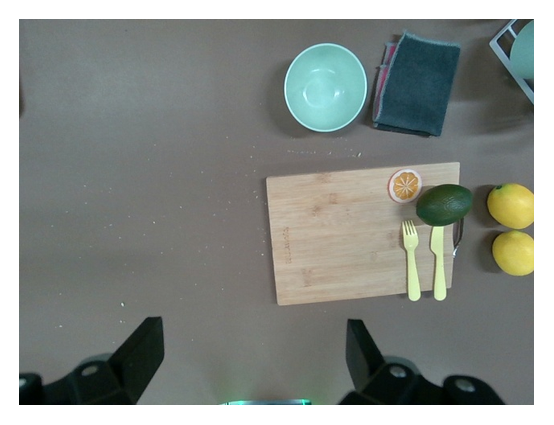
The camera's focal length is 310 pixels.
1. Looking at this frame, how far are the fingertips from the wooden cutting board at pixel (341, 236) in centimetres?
40.0
